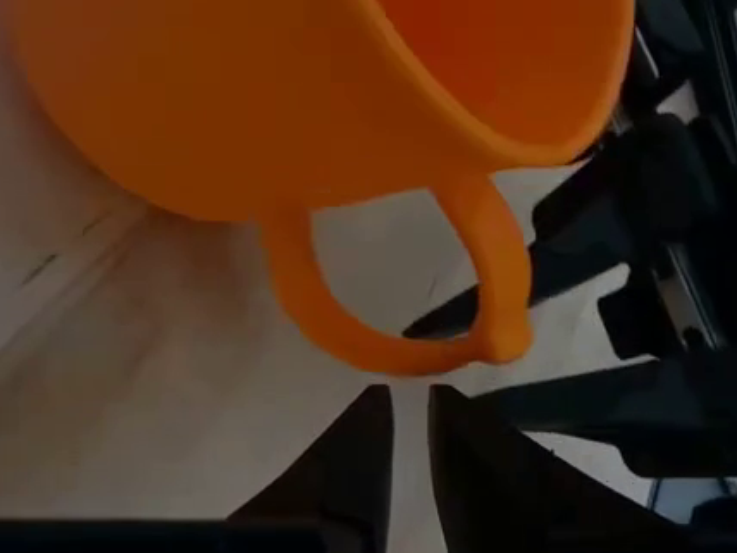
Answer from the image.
The in-plane displacement between the gripper axis and the handle amounts to 0.5 cm to the left and 0.6 cm up.
In the gripper's forward direction, the gap from the tips to the handle measures 1.4 cm.
